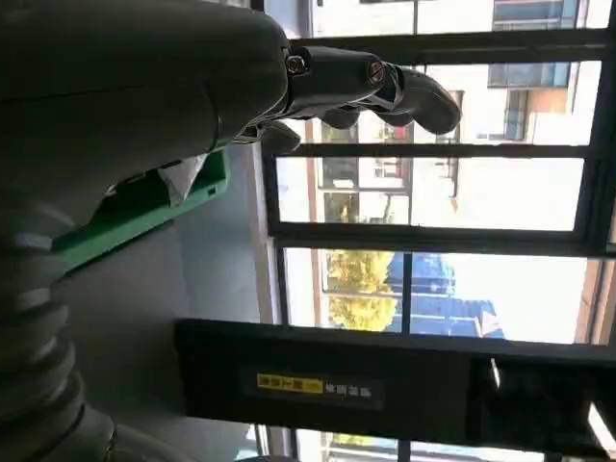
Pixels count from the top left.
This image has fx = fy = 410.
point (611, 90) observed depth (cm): 159.5
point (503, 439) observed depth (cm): 43.4
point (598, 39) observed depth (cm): 148.7
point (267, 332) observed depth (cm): 49.3
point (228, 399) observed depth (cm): 52.4
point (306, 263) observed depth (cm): 239.1
